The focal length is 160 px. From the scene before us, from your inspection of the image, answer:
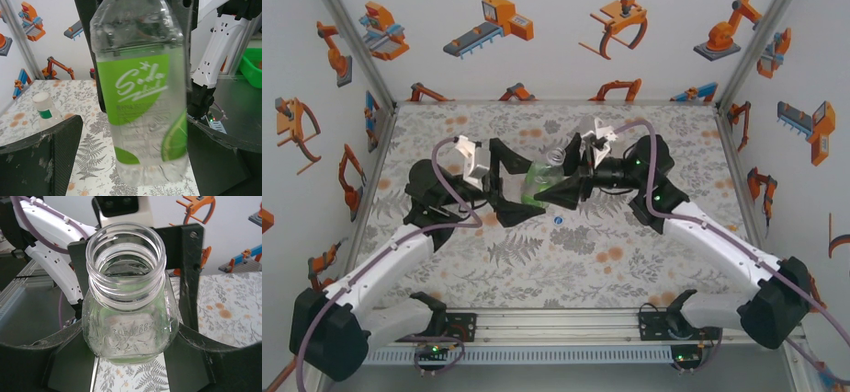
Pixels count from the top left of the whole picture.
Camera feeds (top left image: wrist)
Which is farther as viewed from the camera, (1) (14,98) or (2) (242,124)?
(1) (14,98)

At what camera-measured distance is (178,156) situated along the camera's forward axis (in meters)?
0.097

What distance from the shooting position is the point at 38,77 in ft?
2.892

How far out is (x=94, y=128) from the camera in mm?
566

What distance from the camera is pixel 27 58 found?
0.811 m

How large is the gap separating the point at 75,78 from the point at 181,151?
0.882 m

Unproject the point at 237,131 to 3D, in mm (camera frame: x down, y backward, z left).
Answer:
(110, -531, -362)

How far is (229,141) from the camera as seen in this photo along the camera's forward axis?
86 millimetres

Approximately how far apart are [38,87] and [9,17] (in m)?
0.322

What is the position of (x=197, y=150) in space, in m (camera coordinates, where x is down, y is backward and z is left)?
(0.036, -0.109, -0.047)

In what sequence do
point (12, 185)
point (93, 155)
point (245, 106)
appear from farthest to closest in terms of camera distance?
point (245, 106) → point (93, 155) → point (12, 185)

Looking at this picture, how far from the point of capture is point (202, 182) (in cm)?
10.4

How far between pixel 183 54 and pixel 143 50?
0.89 inches

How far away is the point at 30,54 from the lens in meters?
0.809

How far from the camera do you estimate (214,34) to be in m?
0.431

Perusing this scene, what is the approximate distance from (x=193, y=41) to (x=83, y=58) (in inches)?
21.19
